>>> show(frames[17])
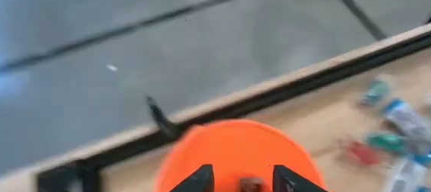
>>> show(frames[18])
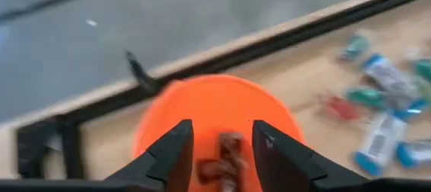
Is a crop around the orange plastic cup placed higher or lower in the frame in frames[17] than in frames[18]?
lower

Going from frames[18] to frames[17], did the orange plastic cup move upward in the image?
no

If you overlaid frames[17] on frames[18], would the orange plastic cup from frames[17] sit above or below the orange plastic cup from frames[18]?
below

